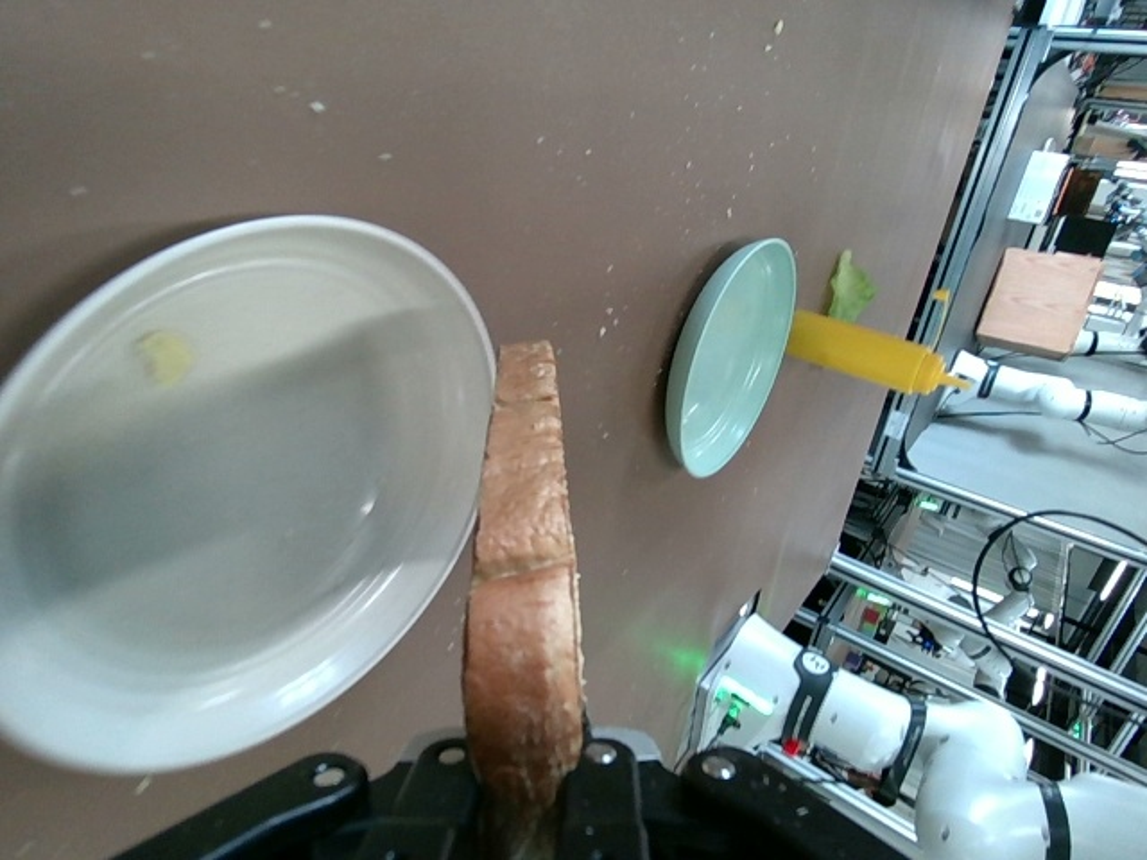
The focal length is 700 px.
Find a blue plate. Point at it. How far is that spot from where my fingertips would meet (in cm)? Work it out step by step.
Where the fingertips would meet: pixel (536, 700), depth ~ 16.4 cm
Blue plate: pixel (735, 335), depth ~ 59.5 cm
Forward = object depth - fingertip depth = 59.5 - 16.4 = 43.1 cm
Right of the fingertips ~ 14.4 cm
Down from the fingertips ~ -15.0 cm
Total distance = sqrt(forward**2 + right**2 + down**2) = sqrt(43.1**2 + 14.4**2 + (-15.0)**2) = 47.9 cm
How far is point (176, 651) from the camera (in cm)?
24.6
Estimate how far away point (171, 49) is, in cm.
18.9
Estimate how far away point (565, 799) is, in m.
0.102
